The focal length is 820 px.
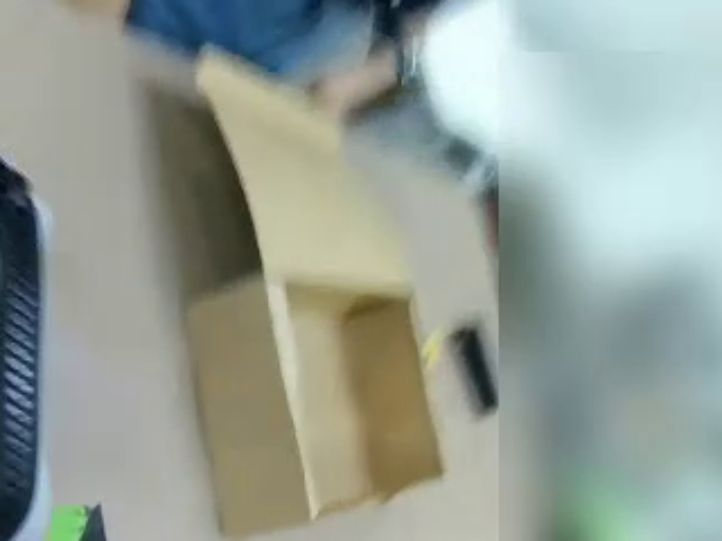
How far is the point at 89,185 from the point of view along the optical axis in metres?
0.58

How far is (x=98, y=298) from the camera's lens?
21.94 inches

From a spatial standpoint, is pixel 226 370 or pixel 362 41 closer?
pixel 226 370

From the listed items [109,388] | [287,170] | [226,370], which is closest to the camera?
[109,388]

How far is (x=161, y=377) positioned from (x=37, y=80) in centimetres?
24.2

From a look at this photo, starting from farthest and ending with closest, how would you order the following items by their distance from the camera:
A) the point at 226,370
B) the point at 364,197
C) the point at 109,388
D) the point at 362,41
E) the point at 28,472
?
the point at 362,41 → the point at 364,197 → the point at 226,370 → the point at 109,388 → the point at 28,472

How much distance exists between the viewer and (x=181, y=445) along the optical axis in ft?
1.92

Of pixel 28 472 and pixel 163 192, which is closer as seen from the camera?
pixel 28 472

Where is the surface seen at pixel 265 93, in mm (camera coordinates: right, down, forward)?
(-83, -157, 710)

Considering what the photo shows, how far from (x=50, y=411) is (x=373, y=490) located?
381mm

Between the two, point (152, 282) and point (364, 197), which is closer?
point (152, 282)

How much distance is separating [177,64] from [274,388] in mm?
322

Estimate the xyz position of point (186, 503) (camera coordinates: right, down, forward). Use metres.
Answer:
(-0.125, 0.171, 0.571)

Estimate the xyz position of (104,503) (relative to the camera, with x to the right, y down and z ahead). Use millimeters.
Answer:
(-166, 155, 506)

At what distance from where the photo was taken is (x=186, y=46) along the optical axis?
2.680 ft

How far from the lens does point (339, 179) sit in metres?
0.76

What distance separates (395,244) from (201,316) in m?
0.24

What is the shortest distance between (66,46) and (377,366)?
0.42 m

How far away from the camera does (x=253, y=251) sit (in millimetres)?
731

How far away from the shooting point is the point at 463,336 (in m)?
1.05

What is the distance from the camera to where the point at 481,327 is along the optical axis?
1.11m

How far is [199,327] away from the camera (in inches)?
24.47

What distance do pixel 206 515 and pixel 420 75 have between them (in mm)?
900
